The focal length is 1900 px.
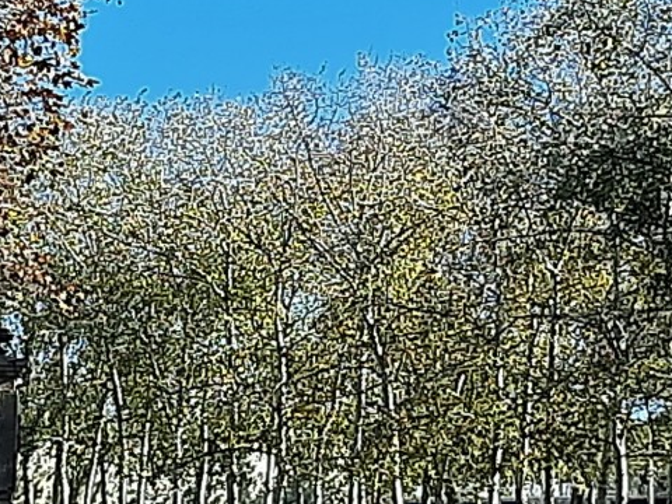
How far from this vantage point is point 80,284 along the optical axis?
148ft

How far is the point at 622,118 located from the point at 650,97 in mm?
1848

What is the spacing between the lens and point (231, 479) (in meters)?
49.6

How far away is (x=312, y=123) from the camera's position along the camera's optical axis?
45.1 meters

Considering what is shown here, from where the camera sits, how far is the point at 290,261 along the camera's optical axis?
1792 inches

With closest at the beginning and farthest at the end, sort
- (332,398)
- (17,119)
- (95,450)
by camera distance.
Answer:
(17,119), (332,398), (95,450)

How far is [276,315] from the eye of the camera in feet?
151

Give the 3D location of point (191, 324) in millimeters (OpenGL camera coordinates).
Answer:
(-3803, -1893, -49899)

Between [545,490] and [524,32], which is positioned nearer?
[524,32]

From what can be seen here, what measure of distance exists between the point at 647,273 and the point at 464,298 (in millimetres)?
4807

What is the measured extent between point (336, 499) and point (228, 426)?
15130 millimetres

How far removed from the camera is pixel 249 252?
46.5 meters

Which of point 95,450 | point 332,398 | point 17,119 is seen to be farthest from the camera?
point 95,450

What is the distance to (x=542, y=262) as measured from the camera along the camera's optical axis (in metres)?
44.0

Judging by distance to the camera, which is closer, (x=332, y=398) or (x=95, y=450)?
(x=332, y=398)

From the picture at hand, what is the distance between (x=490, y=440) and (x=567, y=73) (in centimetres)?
872

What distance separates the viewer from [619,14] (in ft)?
126

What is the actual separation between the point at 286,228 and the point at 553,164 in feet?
54.3

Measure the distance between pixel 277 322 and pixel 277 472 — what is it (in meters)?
4.18

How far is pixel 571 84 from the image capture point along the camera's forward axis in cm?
3984

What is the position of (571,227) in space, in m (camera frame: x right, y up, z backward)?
(4.72, 0.49, -38.27)

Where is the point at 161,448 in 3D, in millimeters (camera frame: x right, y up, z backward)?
(-5089, -5744, -55450)

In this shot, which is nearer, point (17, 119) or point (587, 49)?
point (17, 119)
